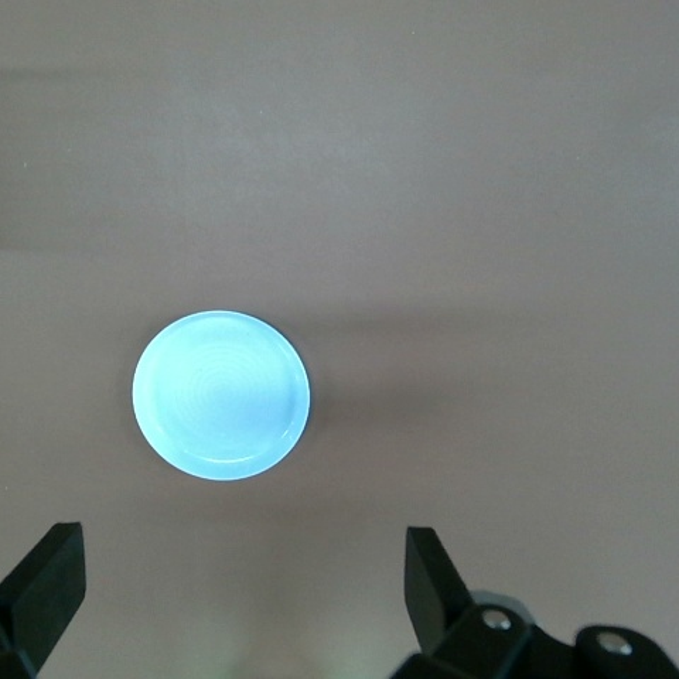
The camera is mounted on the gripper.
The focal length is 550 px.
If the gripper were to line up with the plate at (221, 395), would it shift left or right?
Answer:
Left
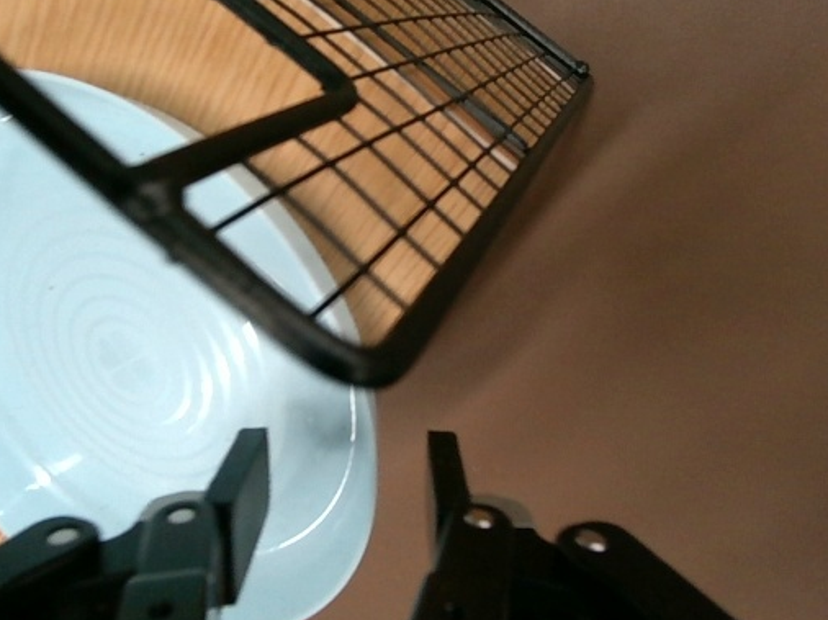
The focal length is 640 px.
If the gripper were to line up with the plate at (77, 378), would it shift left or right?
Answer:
Left
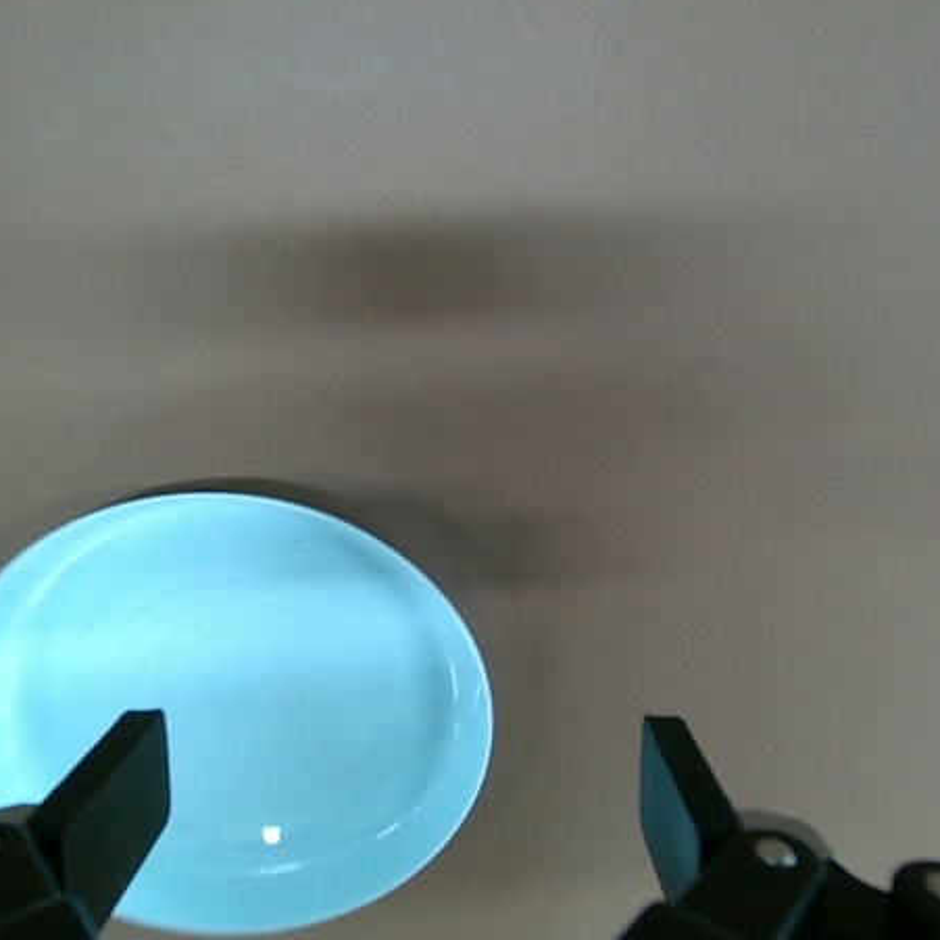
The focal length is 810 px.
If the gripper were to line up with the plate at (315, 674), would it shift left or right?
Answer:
Left
